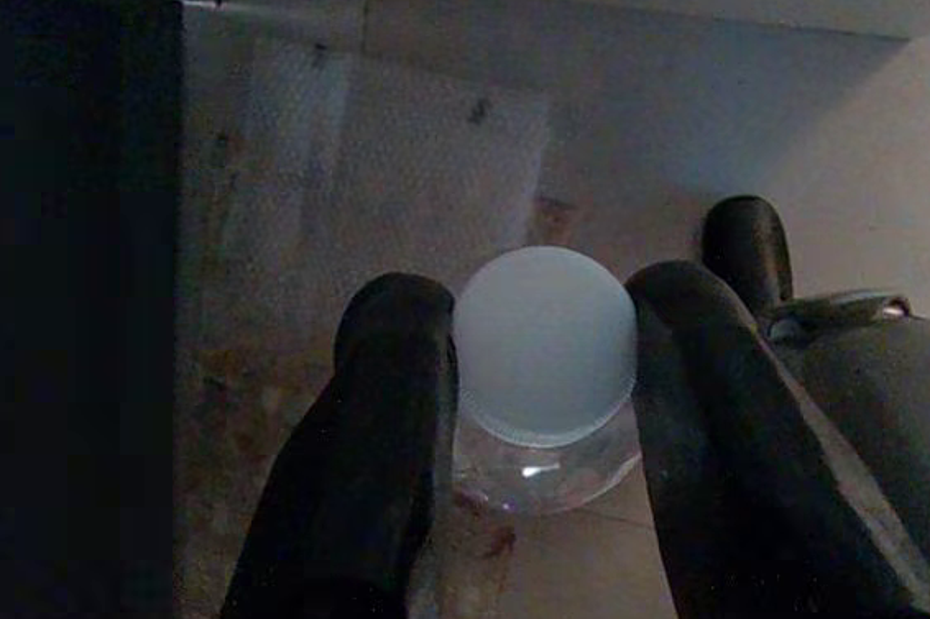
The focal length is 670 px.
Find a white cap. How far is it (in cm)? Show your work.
Pixel: (544, 343)
Edges: (544, 247), (544, 445)
Size in the image = 445 - 247 = 198 px
Actual size ~ 2.9 cm
Depth = focal length * actual size / size in the image = 670 * 2.9 / 198 = 9.8 cm
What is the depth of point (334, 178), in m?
0.68
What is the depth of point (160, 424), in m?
0.80
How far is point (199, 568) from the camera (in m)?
0.84
